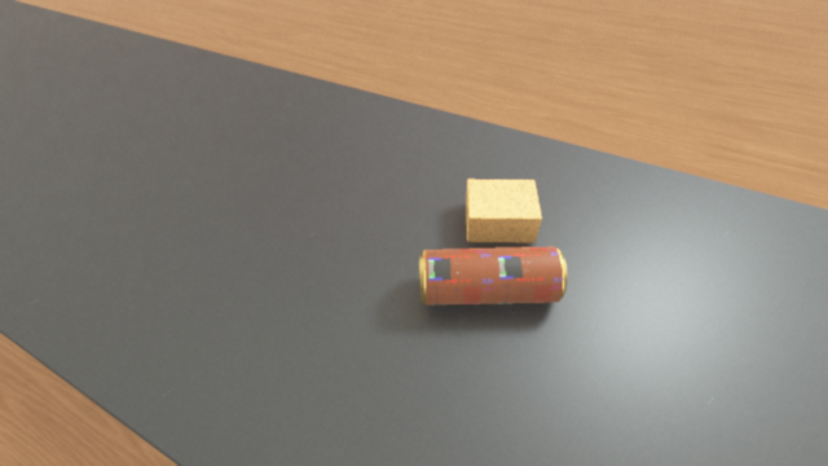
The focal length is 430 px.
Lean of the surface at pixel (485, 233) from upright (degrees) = 0 degrees
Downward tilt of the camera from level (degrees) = 48 degrees
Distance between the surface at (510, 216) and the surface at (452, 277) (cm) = 10.5 cm
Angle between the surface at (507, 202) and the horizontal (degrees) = 0 degrees
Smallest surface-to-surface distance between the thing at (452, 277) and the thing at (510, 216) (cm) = 3.6 cm
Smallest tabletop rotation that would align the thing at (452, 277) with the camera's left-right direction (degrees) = 0 degrees
